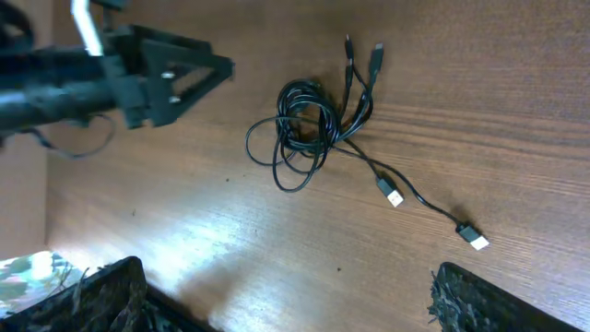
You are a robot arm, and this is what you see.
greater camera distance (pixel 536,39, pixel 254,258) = Pixel 254,258
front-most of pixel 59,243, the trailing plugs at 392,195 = The trailing plugs at 392,195
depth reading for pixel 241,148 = 417 mm
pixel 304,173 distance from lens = 360 mm
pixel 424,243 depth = 287 mm
